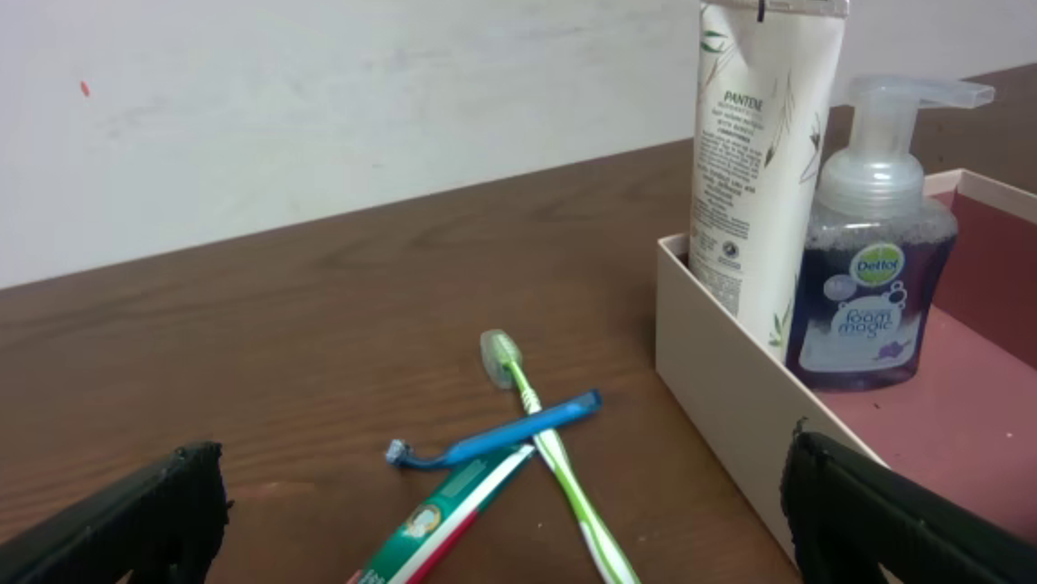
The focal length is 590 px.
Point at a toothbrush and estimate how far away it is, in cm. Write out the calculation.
Location: (517, 431)
Edges: (388, 462), (597, 409)
Span in pixels = √((597 - 388)² + (462 - 409)²) = 216 px
Real span ≈ 11.7 cm
Depth = focal length × real span / span in pixels = 590 × 11.7 / 216 = 32.0 cm
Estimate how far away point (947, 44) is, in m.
0.691
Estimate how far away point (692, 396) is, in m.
0.313
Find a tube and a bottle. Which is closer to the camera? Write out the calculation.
Tube: at (770, 31), depth ≈ 22.4 cm
Bottle: at (882, 230), depth ≈ 27.3 cm
Depths: 22.4 < 27.3
Closer to the camera: tube
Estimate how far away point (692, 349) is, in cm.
29.8
